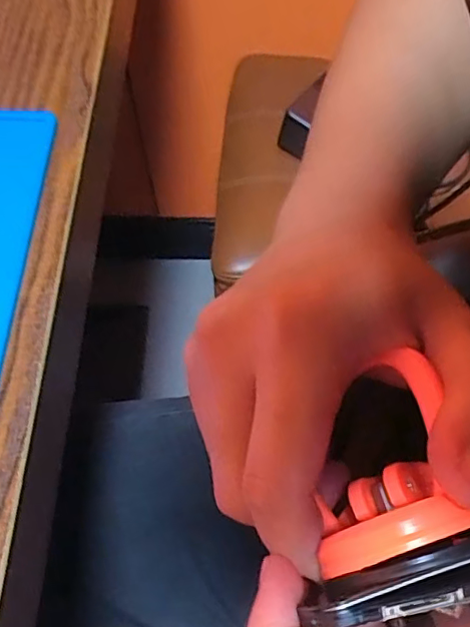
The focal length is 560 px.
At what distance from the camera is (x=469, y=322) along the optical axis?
164 millimetres

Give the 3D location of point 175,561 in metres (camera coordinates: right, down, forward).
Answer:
(-0.043, 0.183, 0.385)

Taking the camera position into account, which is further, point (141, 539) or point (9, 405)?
point (141, 539)

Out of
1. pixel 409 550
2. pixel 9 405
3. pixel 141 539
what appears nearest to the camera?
pixel 409 550

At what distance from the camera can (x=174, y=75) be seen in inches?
40.49

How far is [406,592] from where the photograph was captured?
0.405 ft

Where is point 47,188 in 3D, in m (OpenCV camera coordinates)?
(-0.097, -0.058, 0.344)

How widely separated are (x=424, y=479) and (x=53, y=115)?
307 mm

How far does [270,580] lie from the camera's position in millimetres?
140

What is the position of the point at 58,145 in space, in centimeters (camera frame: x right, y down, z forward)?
(-9.5, -8.4, 36.8)

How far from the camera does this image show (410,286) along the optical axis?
16.8 centimetres

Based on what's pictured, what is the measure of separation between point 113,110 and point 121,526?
30.54 inches

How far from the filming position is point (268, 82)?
97.8 cm

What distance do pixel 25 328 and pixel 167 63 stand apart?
79.6cm

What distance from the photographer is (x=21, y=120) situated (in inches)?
14.85

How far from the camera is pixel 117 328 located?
1.31m

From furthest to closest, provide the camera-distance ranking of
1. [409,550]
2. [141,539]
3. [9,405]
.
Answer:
1. [141,539]
2. [9,405]
3. [409,550]

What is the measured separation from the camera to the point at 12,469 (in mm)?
239

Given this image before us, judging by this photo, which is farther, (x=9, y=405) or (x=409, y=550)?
(x=9, y=405)

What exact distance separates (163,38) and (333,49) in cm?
40.5

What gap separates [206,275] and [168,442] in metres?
0.97

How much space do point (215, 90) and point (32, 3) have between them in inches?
26.96
